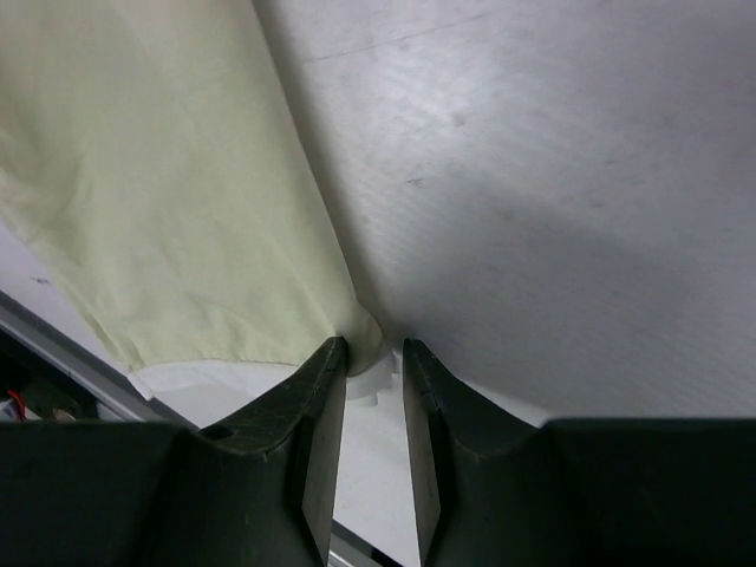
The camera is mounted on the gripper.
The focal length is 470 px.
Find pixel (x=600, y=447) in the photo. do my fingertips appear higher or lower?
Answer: higher
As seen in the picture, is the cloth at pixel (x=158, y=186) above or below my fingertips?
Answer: above
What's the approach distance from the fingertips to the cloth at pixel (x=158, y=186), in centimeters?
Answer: 5.3 cm
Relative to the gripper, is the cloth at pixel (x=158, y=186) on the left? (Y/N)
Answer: Y
